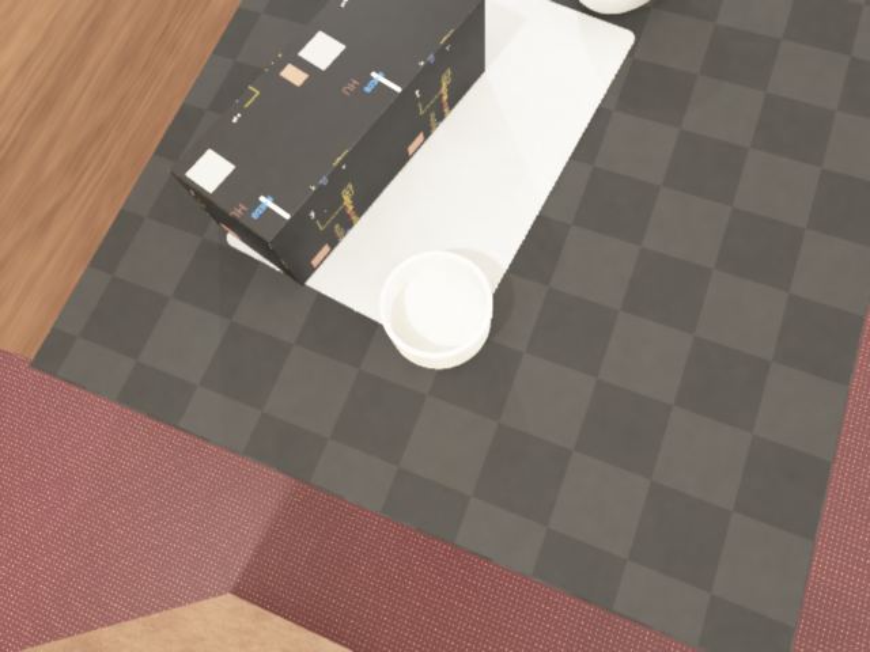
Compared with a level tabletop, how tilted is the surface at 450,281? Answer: 0°
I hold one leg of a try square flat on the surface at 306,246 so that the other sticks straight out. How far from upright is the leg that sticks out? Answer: 90°
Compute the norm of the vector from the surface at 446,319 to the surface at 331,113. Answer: 0.163 meters
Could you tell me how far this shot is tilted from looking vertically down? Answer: 18°
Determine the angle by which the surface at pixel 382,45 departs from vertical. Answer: 90°
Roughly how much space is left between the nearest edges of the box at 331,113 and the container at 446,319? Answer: 0.061 meters
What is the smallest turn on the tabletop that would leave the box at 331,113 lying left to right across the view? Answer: 53°
